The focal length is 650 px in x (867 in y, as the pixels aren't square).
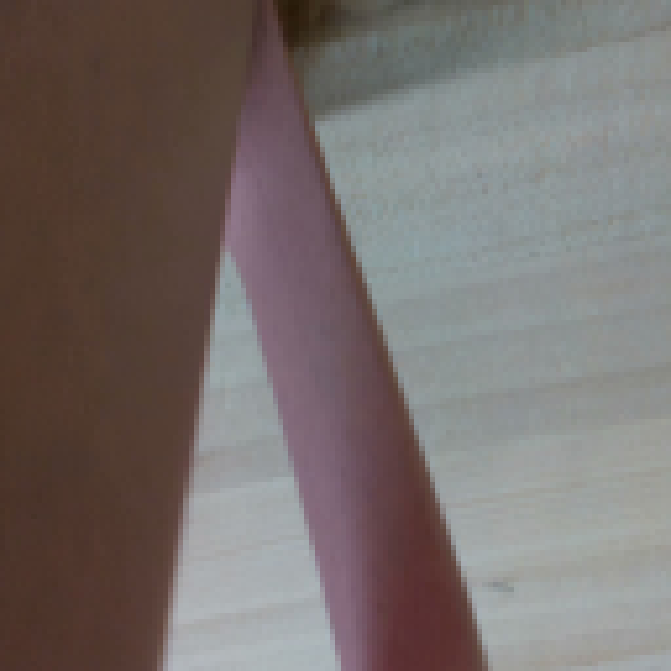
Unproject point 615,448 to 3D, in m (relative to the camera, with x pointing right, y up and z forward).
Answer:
(0.061, -0.019, 0.143)

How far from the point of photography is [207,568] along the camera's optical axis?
0.520ft

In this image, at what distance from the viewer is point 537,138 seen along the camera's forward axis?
0.111m

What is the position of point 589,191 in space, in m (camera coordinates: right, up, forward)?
(0.045, 0.019, 0.115)

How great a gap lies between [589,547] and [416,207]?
0.085 metres

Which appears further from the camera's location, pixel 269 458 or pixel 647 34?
pixel 269 458

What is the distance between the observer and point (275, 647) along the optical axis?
17.3 centimetres

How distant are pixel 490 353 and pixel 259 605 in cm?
7.8

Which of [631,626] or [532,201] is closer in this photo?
[532,201]

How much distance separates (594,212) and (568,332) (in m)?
0.020

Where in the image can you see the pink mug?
(327, 395)

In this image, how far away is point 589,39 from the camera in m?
0.103

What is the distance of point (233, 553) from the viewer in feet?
0.512

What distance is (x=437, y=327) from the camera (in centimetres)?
12.8

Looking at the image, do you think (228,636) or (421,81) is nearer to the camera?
(421,81)

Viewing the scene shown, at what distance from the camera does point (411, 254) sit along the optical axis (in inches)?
4.73

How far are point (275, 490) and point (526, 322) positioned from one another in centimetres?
6.2

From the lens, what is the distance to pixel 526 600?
167mm
